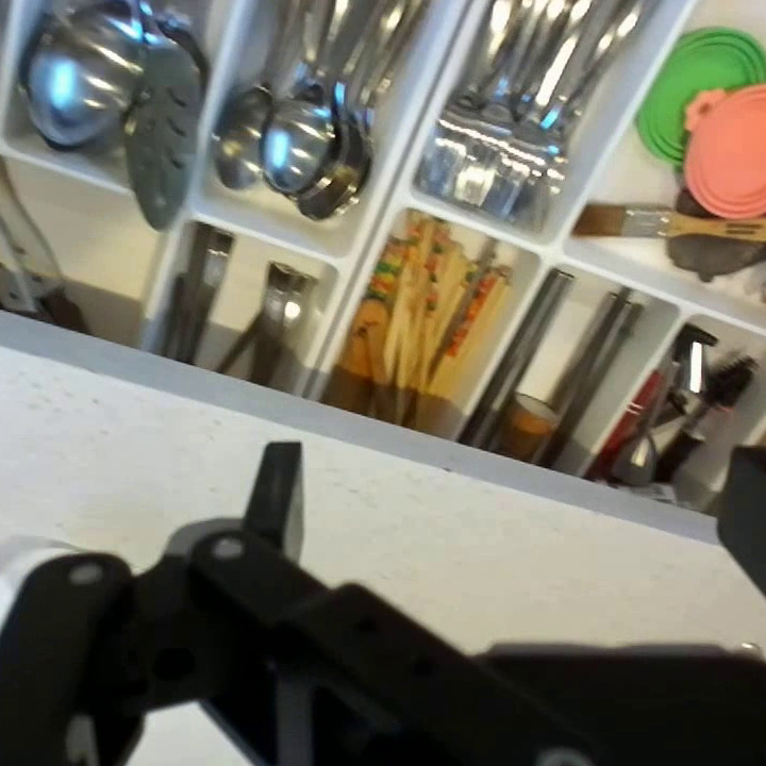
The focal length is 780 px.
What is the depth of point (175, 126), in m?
0.485
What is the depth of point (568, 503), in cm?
51.7
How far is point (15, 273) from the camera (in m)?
0.541
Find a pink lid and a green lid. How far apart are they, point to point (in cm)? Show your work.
Pink lid: pixel (754, 136), depth ~ 53.8 cm
Green lid: pixel (716, 60), depth ~ 51.9 cm
Offset across the image ~ 5.7 cm
Depth offset = 53.8 - 51.9 = 1.9 cm
Distance = sqrt(offset across the image**2 + depth offset**2) = sqrt(5.7**2 + 1.9**2) = 6.0 cm
